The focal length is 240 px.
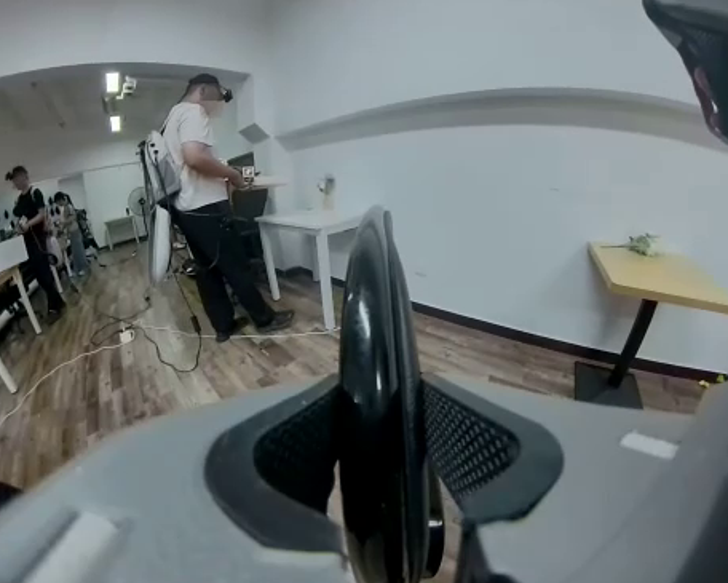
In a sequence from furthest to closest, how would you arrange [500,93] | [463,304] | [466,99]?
[463,304], [466,99], [500,93]

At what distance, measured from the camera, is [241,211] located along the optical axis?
2.240 m

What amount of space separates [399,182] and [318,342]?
4.119 feet

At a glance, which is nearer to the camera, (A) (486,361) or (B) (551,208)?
(B) (551,208)

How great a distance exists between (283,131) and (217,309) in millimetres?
1703

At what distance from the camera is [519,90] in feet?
2.668

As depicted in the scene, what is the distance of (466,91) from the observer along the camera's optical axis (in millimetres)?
957

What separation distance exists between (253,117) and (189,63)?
79.7 centimetres

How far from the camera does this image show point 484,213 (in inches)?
51.20

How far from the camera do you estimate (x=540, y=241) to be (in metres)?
1.153

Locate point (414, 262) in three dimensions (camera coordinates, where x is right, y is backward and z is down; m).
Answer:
(0.377, -1.767, -0.212)

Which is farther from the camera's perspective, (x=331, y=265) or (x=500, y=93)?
(x=331, y=265)

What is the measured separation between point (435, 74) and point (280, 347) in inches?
77.44

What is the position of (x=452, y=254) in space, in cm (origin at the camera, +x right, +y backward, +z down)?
(59.8, -154.3, -24.0)

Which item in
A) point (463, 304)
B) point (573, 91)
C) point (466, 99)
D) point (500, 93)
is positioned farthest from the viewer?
point (463, 304)

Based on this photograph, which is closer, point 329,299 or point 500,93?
point 500,93

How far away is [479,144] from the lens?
115.1 centimetres

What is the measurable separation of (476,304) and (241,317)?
1821 millimetres

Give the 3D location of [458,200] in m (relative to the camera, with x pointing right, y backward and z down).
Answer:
(0.599, -1.373, -0.566)

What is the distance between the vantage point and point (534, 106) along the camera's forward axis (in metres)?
0.873

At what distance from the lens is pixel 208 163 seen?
1070 millimetres

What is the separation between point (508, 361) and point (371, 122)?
6.243ft

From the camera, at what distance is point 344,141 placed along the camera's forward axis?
5.722 feet
